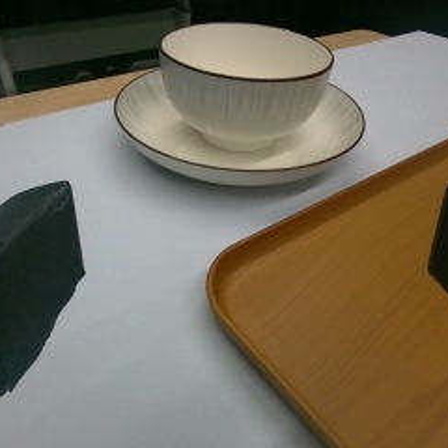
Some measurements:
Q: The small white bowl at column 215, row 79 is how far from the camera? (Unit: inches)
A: About 9.0 inches from the camera.
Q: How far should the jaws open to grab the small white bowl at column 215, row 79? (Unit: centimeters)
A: Looks like 10.0 centimeters.
